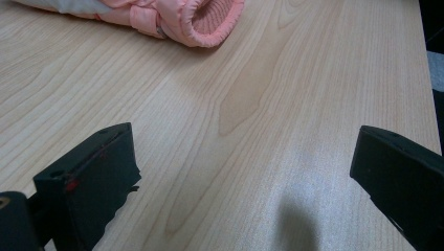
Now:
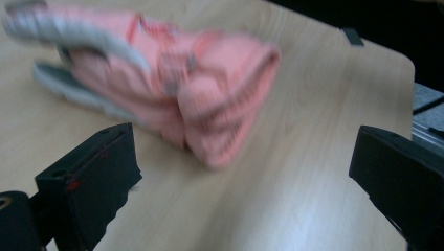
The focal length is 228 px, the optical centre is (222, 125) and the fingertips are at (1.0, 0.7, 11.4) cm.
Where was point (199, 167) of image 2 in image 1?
[187, 50]
